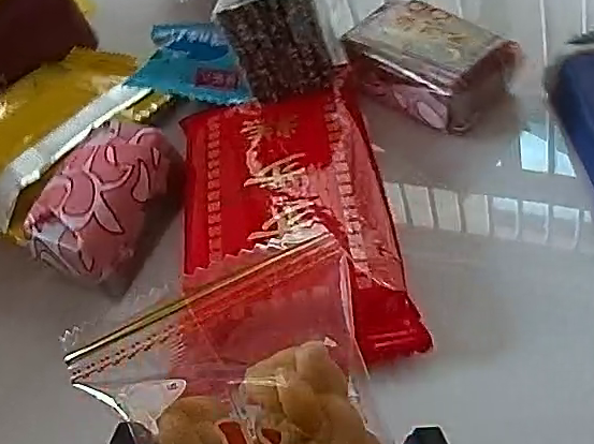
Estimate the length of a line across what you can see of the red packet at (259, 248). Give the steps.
Real span: about 5.5 cm
Opposite edges: (183, 272), (387, 209)
Span in the image = sqrt((387 - 183)^2 + (272 - 209)^2) = 214 px
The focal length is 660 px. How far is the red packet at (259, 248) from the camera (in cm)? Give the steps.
Distance from the camera = focal length * real span / span in the image = 660 * 5.5 / 214 = 17.0 cm
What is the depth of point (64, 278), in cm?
20.4
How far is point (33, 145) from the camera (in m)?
0.215
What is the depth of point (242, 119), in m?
0.197
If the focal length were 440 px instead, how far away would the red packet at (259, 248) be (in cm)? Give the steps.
Distance from the camera = focal length * real span / span in the image = 440 * 5.5 / 214 = 11.3 cm
